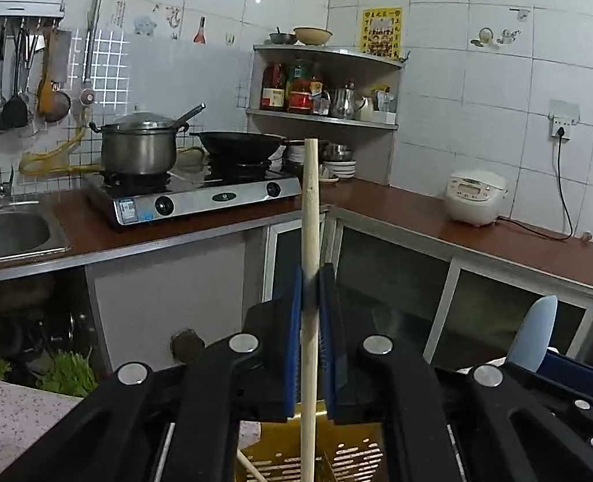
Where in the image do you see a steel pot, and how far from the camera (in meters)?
(139, 148), 0.917 meters

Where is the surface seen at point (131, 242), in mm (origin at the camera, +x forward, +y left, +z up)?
(811, 404, -13)

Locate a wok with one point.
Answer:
[240, 145]

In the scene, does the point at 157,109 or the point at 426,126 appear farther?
the point at 426,126

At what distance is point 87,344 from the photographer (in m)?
1.003

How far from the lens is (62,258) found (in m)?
0.673

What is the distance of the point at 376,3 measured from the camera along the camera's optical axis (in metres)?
1.559

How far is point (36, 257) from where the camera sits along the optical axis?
643 millimetres

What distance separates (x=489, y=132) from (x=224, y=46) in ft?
4.154

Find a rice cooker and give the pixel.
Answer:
[475,197]

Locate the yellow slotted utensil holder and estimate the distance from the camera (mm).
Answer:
(344, 473), 275 mm

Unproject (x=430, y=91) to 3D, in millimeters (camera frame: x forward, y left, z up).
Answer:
(1515, -643, 701)

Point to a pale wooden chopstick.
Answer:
[310,322]

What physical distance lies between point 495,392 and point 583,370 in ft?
0.372

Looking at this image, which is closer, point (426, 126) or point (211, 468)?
point (211, 468)

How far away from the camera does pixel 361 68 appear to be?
64.34 inches

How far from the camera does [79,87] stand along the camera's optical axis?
1004 mm

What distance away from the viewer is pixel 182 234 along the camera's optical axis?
2.975 feet

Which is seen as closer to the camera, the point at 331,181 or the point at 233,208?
the point at 233,208

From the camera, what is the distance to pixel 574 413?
87 millimetres

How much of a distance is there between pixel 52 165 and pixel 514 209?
1.869 m

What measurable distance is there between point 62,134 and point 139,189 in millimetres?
462
